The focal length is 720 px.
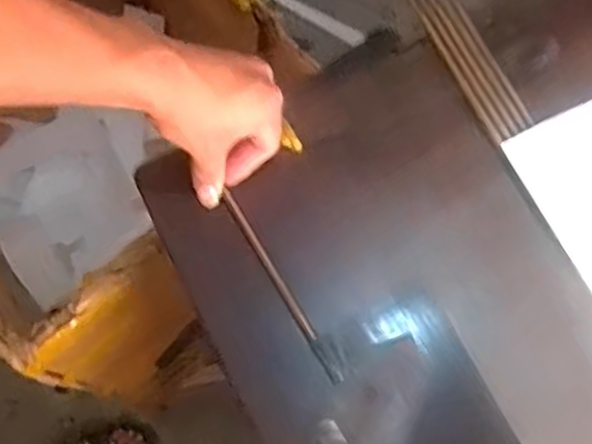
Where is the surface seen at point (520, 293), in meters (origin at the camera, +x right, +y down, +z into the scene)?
(0.155, 0.049, 0.495)

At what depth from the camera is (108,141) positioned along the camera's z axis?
1.181m

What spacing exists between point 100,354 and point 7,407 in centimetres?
65.2

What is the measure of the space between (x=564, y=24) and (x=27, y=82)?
0.415 meters

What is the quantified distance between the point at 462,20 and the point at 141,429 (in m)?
0.961

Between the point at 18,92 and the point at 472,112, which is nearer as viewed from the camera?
the point at 18,92

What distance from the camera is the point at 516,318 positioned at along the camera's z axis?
0.494 metres

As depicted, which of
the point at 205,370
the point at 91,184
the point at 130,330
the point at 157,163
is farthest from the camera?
the point at 205,370

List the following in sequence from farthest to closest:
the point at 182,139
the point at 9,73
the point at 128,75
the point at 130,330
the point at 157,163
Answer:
the point at 130,330 → the point at 157,163 → the point at 182,139 → the point at 128,75 → the point at 9,73

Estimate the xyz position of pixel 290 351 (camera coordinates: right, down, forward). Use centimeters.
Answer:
(-0.4, 9.1, 51.3)

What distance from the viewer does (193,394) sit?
1.291 metres

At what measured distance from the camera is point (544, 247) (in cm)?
49.5

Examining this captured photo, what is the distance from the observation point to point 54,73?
382 mm

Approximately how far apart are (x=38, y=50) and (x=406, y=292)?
0.287m

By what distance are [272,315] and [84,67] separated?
221 millimetres

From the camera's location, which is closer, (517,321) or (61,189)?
(517,321)

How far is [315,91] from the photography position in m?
0.562

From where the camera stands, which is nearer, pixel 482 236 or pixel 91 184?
pixel 482 236

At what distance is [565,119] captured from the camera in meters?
0.538

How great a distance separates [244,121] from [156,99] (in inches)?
2.58

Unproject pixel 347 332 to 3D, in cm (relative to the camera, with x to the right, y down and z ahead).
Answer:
(3.6, 7.8, 50.9)

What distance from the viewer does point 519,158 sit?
53.5cm

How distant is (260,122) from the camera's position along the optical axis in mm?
485
